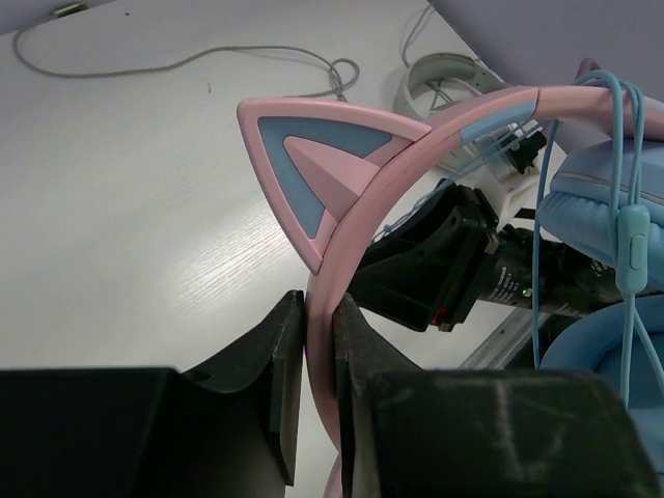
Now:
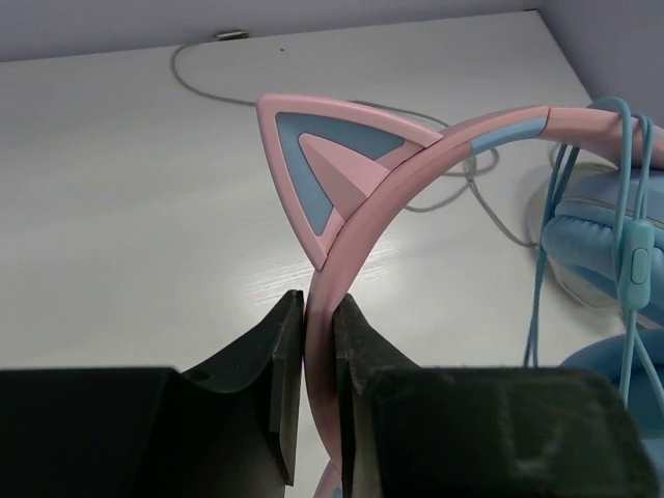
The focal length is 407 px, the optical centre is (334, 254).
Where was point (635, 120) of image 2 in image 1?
moved
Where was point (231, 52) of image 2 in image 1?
[75, 27]
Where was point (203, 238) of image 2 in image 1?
[112, 209]
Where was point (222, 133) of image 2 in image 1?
[95, 109]
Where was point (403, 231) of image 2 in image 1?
hidden
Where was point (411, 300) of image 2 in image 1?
hidden
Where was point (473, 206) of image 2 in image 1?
hidden
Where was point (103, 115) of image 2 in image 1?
out of view
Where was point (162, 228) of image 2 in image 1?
[68, 211]
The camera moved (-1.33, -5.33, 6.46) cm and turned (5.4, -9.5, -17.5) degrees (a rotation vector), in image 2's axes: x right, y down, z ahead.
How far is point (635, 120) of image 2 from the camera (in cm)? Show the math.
Same point in image 1: it moved, so can't triangulate
Depth ≈ 11.7 cm
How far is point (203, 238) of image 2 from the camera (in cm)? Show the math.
Same point in image 1: (112, 209)
Lens distortion: small
Corrected for the turn = (112, 209) rotated by (-5.4, 9.5, 17.5) degrees = (210, 199)
Shift in y = 199 - 238 = -39 px
Pixels from centre = 199 - 254 = -55 px
Depth = (focal length · move down - pixels from centre · move ahead) / shift = (407 · (-5.33) - (-55) · 6.46) / (-39) = (-2169.31 - (-355.3)) / (-39) = -1814.01 / (-39) = 46.5 cm
